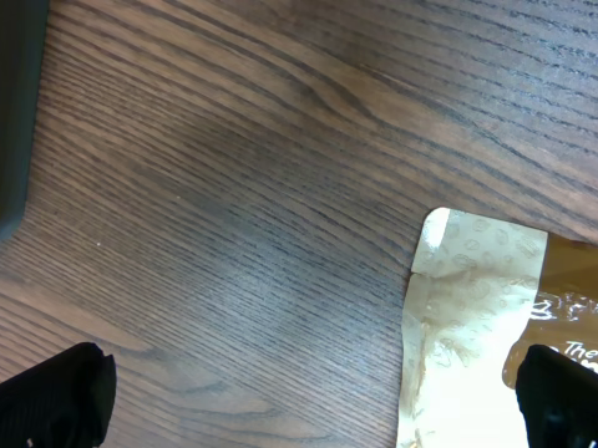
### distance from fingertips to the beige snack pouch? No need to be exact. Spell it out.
One hundred six millimetres.

